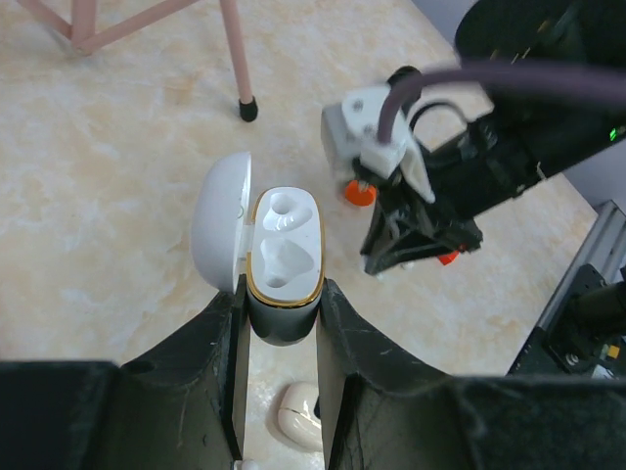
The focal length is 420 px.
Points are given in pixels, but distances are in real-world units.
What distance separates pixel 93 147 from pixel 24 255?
0.113 meters

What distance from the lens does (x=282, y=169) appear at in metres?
0.451

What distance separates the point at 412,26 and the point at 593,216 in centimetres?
44.2

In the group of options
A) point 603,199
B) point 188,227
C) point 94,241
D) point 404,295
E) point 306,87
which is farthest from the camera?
point 603,199

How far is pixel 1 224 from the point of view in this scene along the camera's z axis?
0.970ft

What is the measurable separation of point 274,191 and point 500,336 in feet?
1.473

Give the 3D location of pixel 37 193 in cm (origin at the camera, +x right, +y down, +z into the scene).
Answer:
(-21.9, -3.3, 31.8)

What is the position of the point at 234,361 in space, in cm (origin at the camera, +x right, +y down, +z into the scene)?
(-1.8, 2.8, 9.3)

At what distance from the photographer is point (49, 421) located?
0.030 m

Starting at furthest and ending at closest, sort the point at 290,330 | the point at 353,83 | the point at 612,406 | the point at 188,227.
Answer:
the point at 353,83, the point at 188,227, the point at 290,330, the point at 612,406

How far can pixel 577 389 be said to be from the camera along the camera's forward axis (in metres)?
0.034

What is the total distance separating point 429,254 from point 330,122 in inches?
6.62

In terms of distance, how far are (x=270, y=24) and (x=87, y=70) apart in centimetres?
25.8

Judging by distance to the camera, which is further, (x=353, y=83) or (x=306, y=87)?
(x=353, y=83)

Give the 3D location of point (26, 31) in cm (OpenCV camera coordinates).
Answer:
(-26.9, -19.1, 37.5)

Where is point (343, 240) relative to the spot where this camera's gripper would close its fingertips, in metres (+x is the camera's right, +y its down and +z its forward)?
(0.043, -0.014, 0.301)

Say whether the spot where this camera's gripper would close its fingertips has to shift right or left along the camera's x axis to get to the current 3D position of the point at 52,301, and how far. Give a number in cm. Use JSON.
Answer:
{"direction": "left", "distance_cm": 17.8}

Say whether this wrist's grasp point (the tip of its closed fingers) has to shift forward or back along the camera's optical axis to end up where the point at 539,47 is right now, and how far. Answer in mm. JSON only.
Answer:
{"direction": "forward", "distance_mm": 56}

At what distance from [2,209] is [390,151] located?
28.6cm

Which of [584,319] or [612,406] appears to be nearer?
[612,406]

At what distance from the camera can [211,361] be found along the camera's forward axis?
0.249 feet

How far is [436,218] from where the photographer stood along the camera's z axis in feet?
0.906

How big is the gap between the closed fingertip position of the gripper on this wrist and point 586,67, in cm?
19.5

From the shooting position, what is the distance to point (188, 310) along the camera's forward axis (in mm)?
337

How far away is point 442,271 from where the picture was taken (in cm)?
49.9

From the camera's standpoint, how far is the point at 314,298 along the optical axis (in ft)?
0.387
